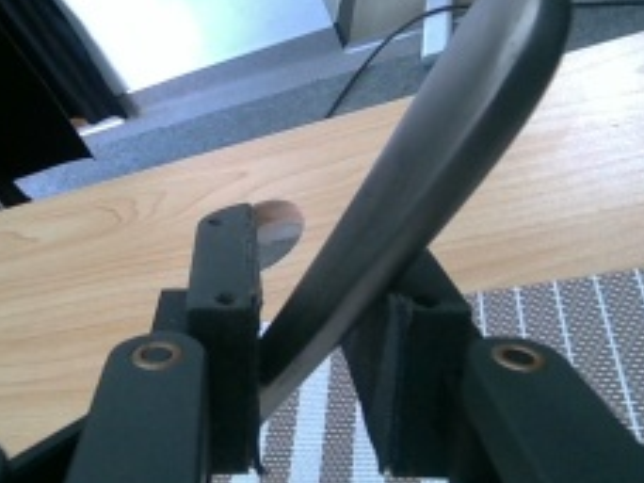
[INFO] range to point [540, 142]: 0.28 meters
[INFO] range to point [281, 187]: 0.33 meters
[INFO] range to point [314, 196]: 0.31 meters
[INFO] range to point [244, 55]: 1.77 meters
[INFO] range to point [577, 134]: 0.27 meters
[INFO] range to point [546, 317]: 0.22 meters
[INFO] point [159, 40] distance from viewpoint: 1.78 meters
